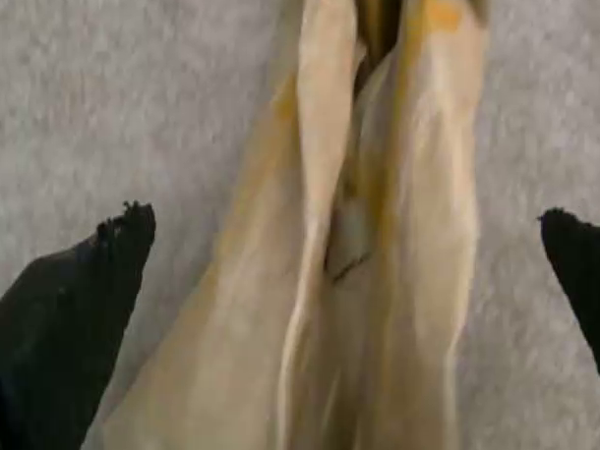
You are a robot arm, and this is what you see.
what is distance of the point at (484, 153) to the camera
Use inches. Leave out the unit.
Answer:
7.7
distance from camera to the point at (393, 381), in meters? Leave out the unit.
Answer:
0.090
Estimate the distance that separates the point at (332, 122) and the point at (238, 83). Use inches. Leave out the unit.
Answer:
2.8
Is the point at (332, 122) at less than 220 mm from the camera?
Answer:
Yes.
